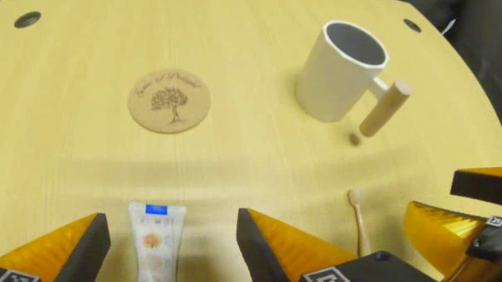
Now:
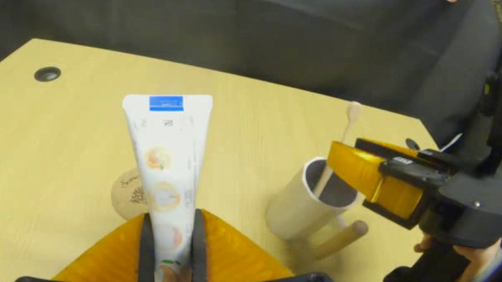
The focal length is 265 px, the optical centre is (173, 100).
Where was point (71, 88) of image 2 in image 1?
[55, 23]
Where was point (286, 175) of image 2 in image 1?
[303, 52]
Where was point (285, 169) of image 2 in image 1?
[300, 49]
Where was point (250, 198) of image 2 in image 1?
[272, 78]
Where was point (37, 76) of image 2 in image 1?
[17, 25]
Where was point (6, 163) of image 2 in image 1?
[10, 110]
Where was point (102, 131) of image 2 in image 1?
[101, 50]
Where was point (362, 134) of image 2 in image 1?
[362, 16]
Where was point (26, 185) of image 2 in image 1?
[38, 125]
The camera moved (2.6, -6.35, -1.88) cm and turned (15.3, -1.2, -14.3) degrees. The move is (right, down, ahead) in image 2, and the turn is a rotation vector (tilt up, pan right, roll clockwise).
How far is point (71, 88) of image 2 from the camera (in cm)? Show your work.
Same point in image 1: (55, 23)
Lens distortion: too large to triangulate
Estimated depth ≈ 52.1 cm
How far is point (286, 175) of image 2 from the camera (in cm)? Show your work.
Same point in image 1: (303, 52)
Lens distortion: too large to triangulate
Estimated depth ≈ 40.2 cm
